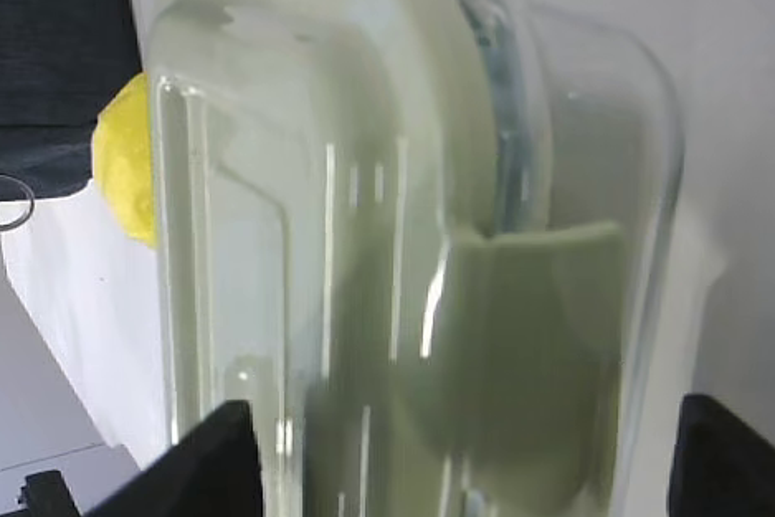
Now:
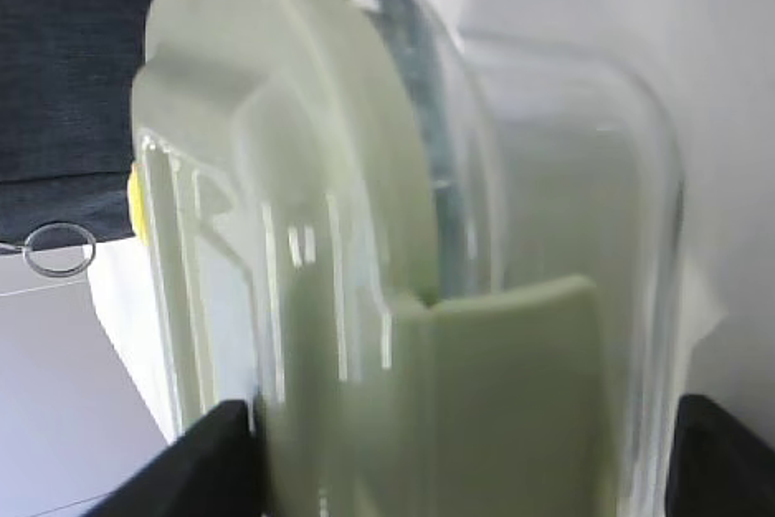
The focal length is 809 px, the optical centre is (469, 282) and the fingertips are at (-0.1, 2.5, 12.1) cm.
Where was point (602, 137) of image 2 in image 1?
[618, 104]
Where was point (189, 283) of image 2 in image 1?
[196, 229]
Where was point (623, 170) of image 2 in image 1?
[629, 141]
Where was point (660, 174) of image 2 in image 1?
[665, 141]
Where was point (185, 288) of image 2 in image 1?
[192, 234]
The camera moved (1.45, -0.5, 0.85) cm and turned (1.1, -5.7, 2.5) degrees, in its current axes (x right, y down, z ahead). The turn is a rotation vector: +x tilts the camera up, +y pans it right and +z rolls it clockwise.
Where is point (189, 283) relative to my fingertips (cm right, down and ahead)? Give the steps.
In image 1: (196, 229)
Lens distortion: small
With the camera's turn undone = (196, 229) rotated by (-1.1, 5.7, -2.5) degrees = (282, 256)
Disparity in x = 282 − 189 = 93 px
Pixels from centre = 282 − 469 = -187 px
Depth = (focal length × move right − pixels from centre × move ahead) / disparity = (809 × 1.45 − (-187) × 0.85) / 93 = (1173.05 − (-158.95)) / 93 = 1332 / 93 = 14.3 cm
Right of the camera = (x − centre x) × depth / focal length = (189 − 469) × 14.3 / 809 = -4.9 cm
Down from the camera = (y − centre y) × depth / focal length = (283 − 282) × 14.3 / 809 = 0.0 cm
From the fingertips = (right, down, depth) − fingertips = (-4.9, 0.0, 14.3) − (-0.1, 2.5, 12.1) = (-4.8, -2.5, 2.2) cm
Would closing now pinch that exact spot? no
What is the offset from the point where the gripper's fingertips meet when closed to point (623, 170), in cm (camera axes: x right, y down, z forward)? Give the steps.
In image 1: (629, 141)
Lens distortion: small
With the camera's turn undone = (629, 141) rotated by (-1.1, 5.7, -2.5) degrees = (708, 145)
Disparity in x = 708 − 623 = 85 px
Pixels from centre = 708 − 469 = 239 px
Depth = (focal length × move right − pixels from centre × move ahead) / disparity = (809 × 1.45 − 239 × 0.85) / 85 = (1173.05 − 203.15) / 85 = 969.9 / 85 = 11.4 cm
Right of the camera = (x − centre x) × depth / focal length = (623 − 469) × 11.4 / 809 = 2.2 cm
Down from the camera = (y − centre y) × depth / focal length = (170 − 282) × 11.4 / 809 = -1.6 cm
From the fingertips = (right, down, depth) − fingertips = (2.2, -1.6, 11.4) − (-0.1, 2.5, 12.1) = (2.3, -4.1, -0.7) cm
Would closing now pinch that exact spot? no
